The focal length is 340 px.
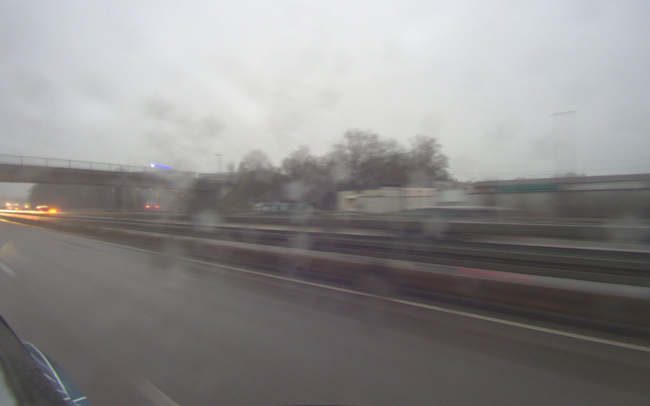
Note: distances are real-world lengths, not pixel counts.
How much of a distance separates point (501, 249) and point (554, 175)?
87.5ft

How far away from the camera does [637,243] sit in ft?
14.6

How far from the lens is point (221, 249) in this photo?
1100 cm

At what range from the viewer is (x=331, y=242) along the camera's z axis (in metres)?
7.40

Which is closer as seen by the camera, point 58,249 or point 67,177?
point 58,249

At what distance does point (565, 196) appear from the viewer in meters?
23.6

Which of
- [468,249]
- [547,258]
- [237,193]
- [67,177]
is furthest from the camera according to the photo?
[237,193]

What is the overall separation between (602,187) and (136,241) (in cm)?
3417

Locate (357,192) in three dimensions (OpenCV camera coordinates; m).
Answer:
(4.79, -1.23, 43.40)

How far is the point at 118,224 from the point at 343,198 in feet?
102

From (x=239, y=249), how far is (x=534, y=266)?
27.6ft

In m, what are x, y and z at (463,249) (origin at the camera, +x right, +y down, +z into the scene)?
(2.40, 0.77, 5.64)

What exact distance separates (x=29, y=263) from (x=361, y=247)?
8.95 m

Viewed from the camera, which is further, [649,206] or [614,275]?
[649,206]

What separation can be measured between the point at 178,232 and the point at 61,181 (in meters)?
45.2

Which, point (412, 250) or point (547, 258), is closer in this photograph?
point (547, 258)

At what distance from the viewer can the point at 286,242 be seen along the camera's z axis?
27.4 feet

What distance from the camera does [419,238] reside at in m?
6.89

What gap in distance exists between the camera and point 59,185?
2039 inches

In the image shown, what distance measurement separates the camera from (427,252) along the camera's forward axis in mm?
5995

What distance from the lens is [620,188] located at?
907 inches

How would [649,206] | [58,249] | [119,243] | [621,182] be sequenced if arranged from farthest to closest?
[621,182] → [649,206] → [119,243] → [58,249]

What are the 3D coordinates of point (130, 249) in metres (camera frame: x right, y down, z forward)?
(-6.59, 1.60, 11.77)
